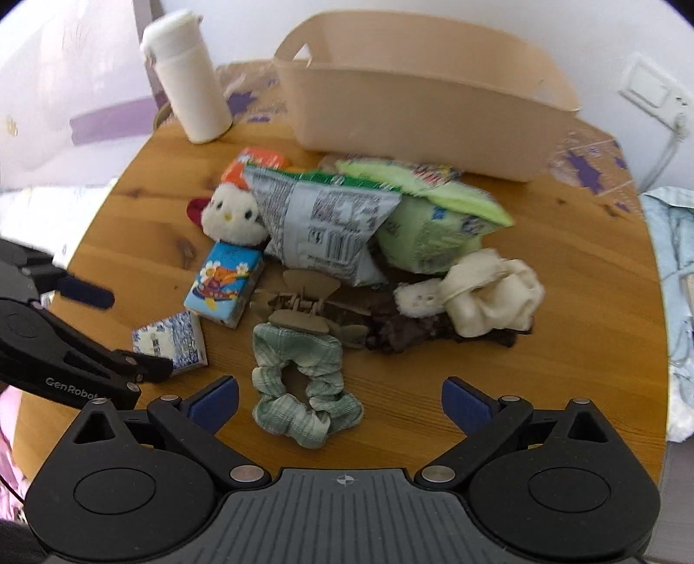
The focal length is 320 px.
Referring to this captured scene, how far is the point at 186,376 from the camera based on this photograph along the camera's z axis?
0.233 metres

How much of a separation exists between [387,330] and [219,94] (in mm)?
352

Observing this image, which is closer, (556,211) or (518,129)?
(518,129)

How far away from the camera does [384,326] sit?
20.0 centimetres

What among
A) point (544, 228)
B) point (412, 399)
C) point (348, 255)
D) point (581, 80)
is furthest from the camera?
point (581, 80)

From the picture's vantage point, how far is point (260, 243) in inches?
9.67

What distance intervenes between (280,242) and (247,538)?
0.567 feet

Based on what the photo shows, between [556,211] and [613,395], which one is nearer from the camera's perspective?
[613,395]

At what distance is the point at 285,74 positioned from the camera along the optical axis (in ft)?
0.741

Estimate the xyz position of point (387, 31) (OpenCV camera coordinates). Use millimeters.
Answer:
(51, -367, 316)

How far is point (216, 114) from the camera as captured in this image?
324 millimetres

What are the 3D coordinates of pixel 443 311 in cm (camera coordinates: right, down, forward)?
(5.8, 0.5, 19.0)

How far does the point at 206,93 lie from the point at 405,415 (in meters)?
0.399

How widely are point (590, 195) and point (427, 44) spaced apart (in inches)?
11.57

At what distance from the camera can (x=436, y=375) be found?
22.3 centimetres

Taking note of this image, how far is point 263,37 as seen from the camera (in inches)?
15.99

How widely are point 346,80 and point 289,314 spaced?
0.663 ft

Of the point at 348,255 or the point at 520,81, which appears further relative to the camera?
the point at 520,81

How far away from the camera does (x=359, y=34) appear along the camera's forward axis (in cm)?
32.4

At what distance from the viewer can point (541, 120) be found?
8.05 inches

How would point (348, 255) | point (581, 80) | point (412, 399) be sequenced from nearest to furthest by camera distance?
point (348, 255), point (412, 399), point (581, 80)

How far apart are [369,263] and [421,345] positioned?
0.073 meters

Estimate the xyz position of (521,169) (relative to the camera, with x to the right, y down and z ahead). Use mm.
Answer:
(171, -132, 265)
